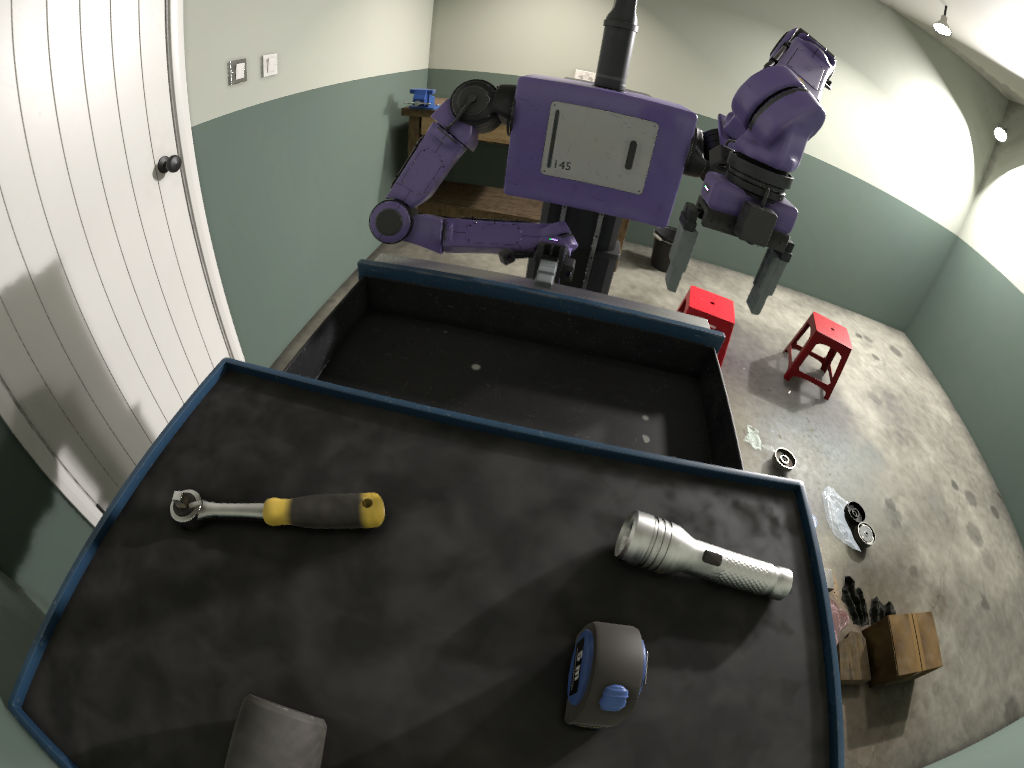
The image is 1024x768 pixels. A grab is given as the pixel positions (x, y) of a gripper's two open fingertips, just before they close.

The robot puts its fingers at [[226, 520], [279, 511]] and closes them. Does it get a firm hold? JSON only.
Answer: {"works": false, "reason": "too_narrow"}

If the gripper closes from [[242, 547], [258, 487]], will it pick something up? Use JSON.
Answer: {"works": true}

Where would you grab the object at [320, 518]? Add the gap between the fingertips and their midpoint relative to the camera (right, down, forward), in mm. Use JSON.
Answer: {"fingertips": [[268, 539], [276, 495]], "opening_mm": 43, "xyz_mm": [-202, 112, 327]}

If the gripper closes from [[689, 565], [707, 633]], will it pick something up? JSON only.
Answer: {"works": false, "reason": "finger_hits_object"}

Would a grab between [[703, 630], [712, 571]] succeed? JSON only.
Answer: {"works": false, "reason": "finger_hits_object"}

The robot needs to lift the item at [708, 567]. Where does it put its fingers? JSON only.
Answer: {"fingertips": [[698, 607], [705, 534]]}

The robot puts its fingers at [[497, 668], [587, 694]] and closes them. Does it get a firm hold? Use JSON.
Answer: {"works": false, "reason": "finger_hits_object"}

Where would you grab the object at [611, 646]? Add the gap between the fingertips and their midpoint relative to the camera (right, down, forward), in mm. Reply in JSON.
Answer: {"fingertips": [[559, 669], [649, 679]], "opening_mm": 62, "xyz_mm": [60, 189, 242]}

